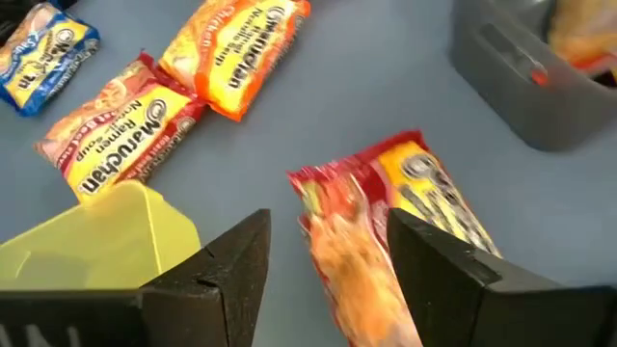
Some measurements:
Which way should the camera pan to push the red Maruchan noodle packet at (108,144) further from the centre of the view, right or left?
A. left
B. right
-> B. right
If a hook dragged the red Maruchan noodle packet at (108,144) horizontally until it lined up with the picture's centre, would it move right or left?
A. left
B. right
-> B. right
